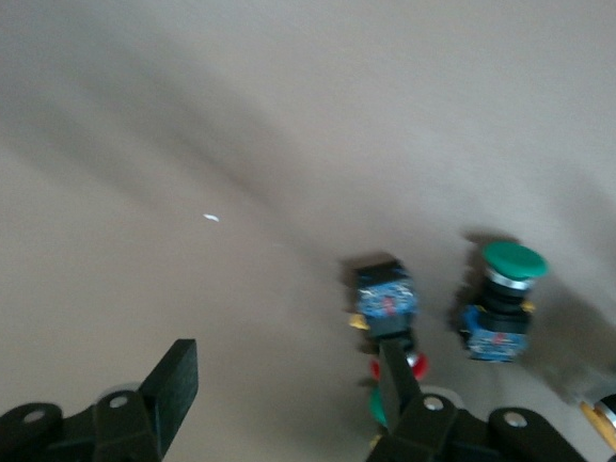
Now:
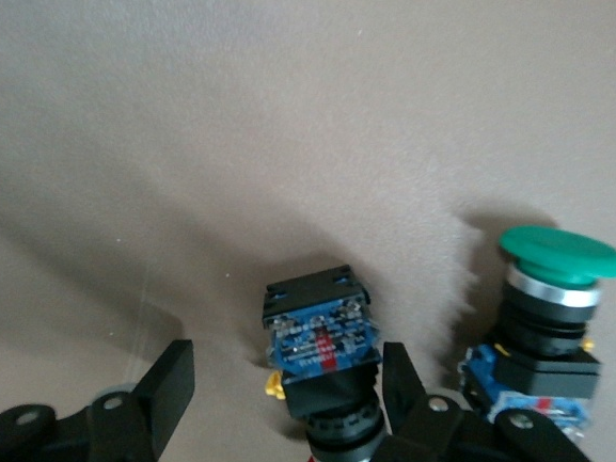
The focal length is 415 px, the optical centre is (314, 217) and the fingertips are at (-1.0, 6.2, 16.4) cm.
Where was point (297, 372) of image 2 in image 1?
[374, 315]
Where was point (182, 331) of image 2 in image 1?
[307, 295]
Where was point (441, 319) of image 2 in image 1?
[450, 290]
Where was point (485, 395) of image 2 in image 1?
[469, 331]
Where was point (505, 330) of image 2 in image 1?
[483, 298]
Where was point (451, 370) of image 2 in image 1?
[453, 317]
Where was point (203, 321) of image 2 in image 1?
[318, 289]
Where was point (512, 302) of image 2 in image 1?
[487, 285]
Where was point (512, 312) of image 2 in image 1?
[487, 290]
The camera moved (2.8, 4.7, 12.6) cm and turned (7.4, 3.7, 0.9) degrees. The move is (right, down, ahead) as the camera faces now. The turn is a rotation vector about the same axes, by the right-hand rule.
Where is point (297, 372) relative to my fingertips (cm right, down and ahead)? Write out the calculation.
In image 1: (374, 315)
Lens distortion: small
With the camera's turn undone = (374, 315) rotated by (-7.4, -3.7, -0.9) degrees = (351, 372)
Disparity in x = 351 - 297 = 54 px
Pixels from centre = 351 - 314 = 37 px
Depth = (focal length * move right - pixels from centre * move ahead) / disparity = (415 * 2.8 - 37 * 12.6) / 54 = (1162 - 466.2) / 54 = 695.8 / 54 = 12.9 cm
Right of the camera = (x - centre x) * depth / focal length = (297 - 314) * 12.9 / 415 = -0.5 cm
Down from the camera = (y - centre y) * depth / focal length = (372 - 217) * 12.9 / 415 = 4.8 cm
Offset = (right, down, depth) - fingertips = (-0.5, 4.8, 12.9) - (-1.0, 6.2, 16.4) = (0.5, -1.4, -3.5) cm
If I closed now, would that point be between the fingertips? maybe
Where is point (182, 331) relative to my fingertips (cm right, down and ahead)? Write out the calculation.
In image 1: (307, 295)
Lens distortion: small
With the camera's turn undone = (307, 295) rotated by (-7.4, -3.7, -0.9) degrees = (281, 353)
Disparity in x = 281 - 182 = 99 px
Pixels from centre = 281 - 314 = -33 px
Depth = (focal length * move right - pixels from centre * move ahead) / disparity = (415 * 2.8 - (-33) * 12.6) / 99 = (1162 - (-415.8)) / 99 = 1577.8 / 99 = 15.9 cm
Right of the camera = (x - centre x) * depth / focal length = (182 - 314) * 15.9 / 415 = -5.1 cm
Down from the camera = (y - centre y) * depth / focal length = (331 - 217) * 15.9 / 415 = 4.4 cm
Offset = (right, down, depth) - fingertips = (-5.1, 4.4, 15.9) - (-1.0, 6.2, 16.4) = (-4.1, -1.8, -0.5) cm
If I closed now, would that point be between the fingertips? no
